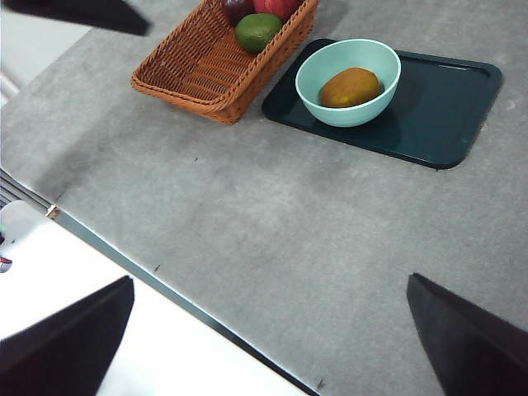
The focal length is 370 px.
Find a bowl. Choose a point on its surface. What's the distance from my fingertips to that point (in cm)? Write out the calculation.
Where the fingertips would meet: pixel (273, 286), depth ≈ 12.3 cm
Bowl: pixel (373, 55), depth ≈ 45.4 cm
Forward = object depth - fingertip depth = 45.4 - 12.3 = 33.1 cm
Right of the fingertips ≈ 12.4 cm
Down from the fingertips ≈ -20.1 cm
Straight-line distance = √(forward² + right² + down²) = √(33.1² + 12.4² + (-20.1)²) = 40.7 cm
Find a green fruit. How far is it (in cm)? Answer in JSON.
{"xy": [257, 29], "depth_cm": 53.3}
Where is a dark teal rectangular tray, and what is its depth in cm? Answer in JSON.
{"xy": [430, 124], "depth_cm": 43.0}
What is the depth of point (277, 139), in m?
0.489
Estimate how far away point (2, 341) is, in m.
0.082
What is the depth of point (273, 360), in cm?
34.1
